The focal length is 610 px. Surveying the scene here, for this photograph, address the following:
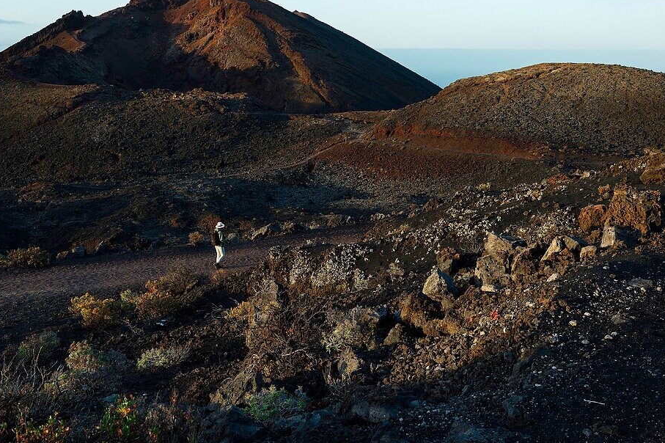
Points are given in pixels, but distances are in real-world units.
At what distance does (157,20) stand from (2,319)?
1978 inches

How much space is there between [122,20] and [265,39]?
46.1 feet

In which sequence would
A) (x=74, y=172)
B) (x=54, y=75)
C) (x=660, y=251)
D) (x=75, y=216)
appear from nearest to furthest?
(x=660, y=251), (x=75, y=216), (x=74, y=172), (x=54, y=75)

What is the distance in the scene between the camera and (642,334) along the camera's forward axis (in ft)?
16.5

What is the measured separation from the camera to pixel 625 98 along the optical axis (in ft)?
85.6

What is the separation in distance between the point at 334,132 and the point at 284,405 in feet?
85.5

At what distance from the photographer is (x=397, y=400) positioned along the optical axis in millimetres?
4813

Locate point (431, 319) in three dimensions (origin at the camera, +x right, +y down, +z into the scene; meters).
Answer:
(1.07, 1.05, 6.57)

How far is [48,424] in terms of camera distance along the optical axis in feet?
10.9

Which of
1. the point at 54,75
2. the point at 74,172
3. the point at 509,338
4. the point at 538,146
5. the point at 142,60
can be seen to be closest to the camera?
the point at 509,338

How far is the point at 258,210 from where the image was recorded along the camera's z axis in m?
20.2

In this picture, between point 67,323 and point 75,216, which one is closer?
point 67,323

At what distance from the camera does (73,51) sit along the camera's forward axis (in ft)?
152

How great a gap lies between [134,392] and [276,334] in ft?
5.57

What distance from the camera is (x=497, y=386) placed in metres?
4.73

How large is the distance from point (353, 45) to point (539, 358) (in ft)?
190

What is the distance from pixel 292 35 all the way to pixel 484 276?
150ft

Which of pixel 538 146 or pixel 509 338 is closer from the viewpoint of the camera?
pixel 509 338

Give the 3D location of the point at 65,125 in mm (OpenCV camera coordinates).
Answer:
(-13274, -4777, 31031)

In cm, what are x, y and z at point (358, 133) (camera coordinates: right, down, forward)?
(130, -428, 2974)

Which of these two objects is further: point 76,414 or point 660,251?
point 660,251

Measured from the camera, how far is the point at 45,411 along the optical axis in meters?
3.74

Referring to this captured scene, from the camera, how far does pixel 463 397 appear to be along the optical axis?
474cm
